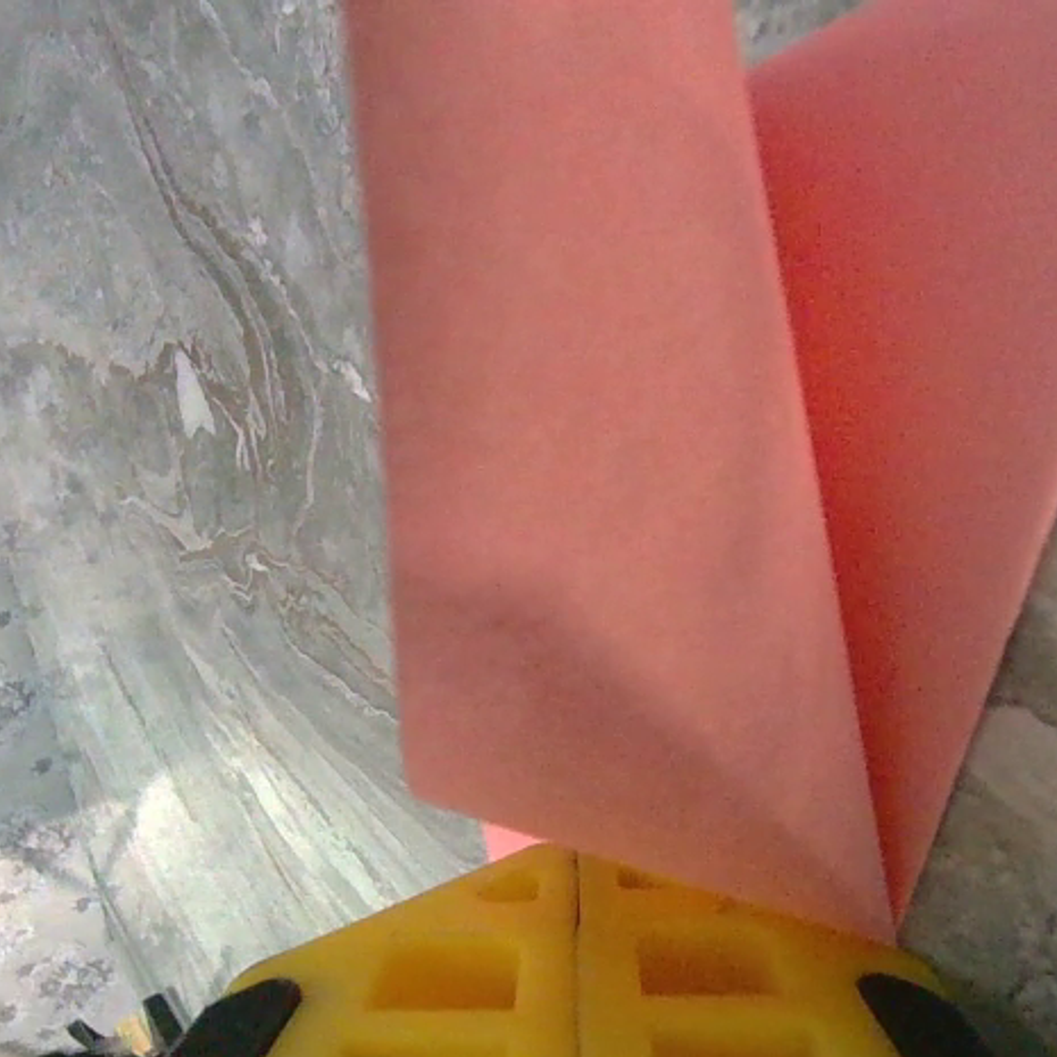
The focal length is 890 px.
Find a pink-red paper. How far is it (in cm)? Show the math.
Location: (651, 262)
Edge pixels: (796, 48), (796, 912)
Span in the image = 912 - 48 = 864 px
Physical span ≈ 6.2 cm
Depth = focal length × physical span / span in the image = 890 × 6.2 / 864 = 6.4 cm
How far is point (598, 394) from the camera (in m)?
0.07
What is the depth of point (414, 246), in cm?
7.4
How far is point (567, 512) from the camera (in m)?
0.07
